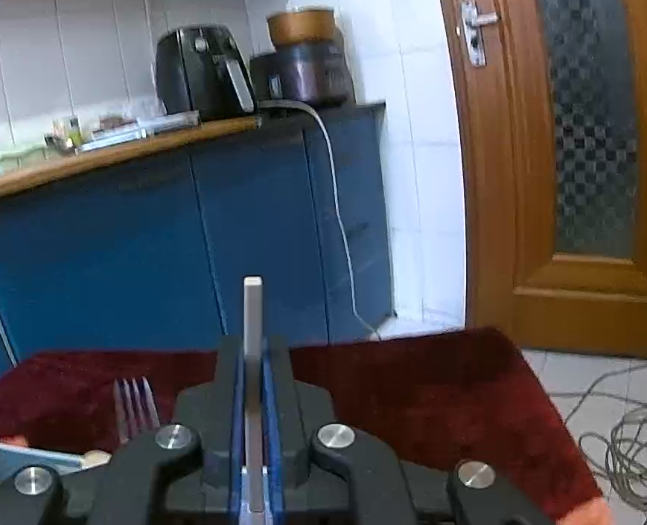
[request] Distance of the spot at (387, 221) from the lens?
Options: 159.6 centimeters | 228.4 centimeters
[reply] 159.6 centimeters
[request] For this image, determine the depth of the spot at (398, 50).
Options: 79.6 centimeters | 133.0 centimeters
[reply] 133.0 centimeters
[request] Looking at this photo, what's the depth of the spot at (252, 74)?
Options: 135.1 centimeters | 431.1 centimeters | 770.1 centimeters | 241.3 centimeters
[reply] 135.1 centimeters
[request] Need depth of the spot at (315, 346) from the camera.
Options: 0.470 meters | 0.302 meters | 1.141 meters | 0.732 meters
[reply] 0.470 meters
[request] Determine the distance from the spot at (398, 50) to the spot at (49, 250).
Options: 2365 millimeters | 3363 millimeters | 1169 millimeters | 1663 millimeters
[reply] 1169 millimeters
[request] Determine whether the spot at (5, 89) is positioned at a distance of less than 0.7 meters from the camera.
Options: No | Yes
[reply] No
